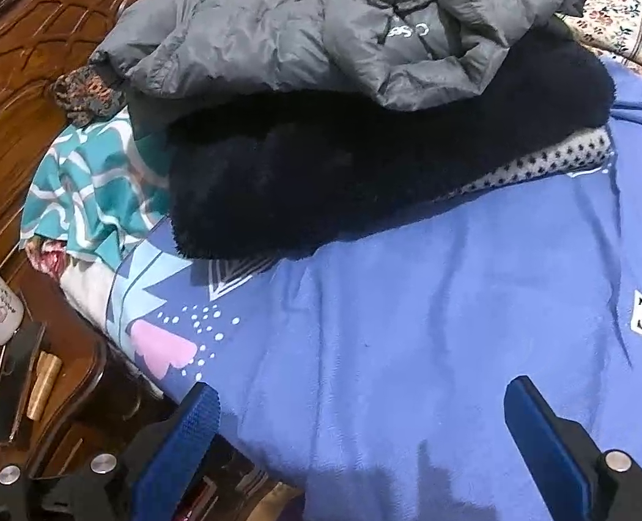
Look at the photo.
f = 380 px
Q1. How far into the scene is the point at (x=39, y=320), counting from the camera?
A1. roughly 413 millimeters

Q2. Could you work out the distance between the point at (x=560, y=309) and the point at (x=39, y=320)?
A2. roughly 599 millimeters

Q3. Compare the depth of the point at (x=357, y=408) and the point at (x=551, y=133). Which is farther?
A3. the point at (x=551, y=133)

